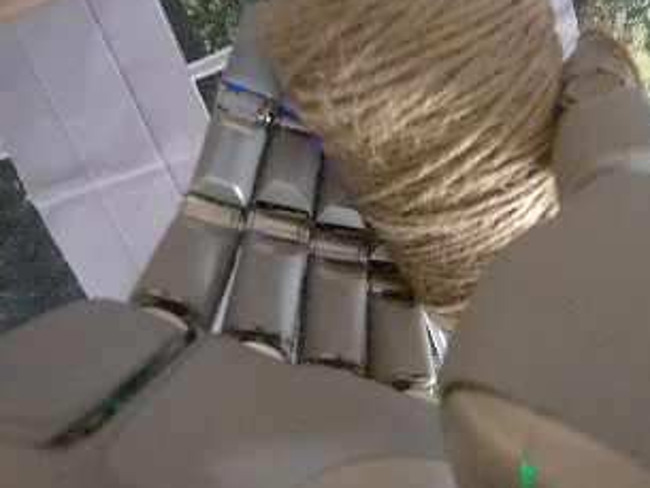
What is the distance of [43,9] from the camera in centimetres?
41.6

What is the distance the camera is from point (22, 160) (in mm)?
430

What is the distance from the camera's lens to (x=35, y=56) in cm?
42.0

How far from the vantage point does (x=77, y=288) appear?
44.7cm

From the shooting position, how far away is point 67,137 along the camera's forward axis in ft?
1.41

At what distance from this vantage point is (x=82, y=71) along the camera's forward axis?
1.387 feet

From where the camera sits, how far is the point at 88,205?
43.7 centimetres

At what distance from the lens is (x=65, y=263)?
0.44 metres

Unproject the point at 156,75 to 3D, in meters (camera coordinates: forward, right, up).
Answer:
(0.425, -0.135, 0.129)

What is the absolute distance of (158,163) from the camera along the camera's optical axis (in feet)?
1.43
